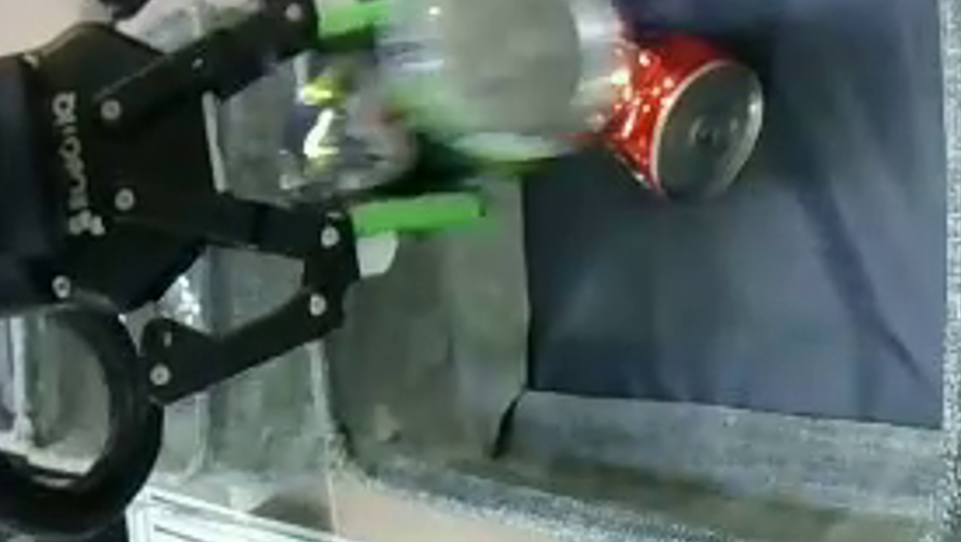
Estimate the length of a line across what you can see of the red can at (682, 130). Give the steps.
Physical size ≈ 5.2 cm
Edge pixels: (665, 197), (705, 45)
Size in pixels = √((705 - 665)² + (197 - 45)²) = 157 px
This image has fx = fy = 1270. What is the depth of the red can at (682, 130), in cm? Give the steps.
Distance from the camera = focal length · physical size / size in pixels = 1270 · 5.2 / 157 = 42.1 cm
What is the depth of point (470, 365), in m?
0.541
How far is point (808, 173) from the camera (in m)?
0.411
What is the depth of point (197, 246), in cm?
34.5
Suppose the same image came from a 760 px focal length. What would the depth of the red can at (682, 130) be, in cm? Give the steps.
Distance from the camera = focal length · physical size / size in pixels = 760 · 5.2 / 157 = 25.2 cm
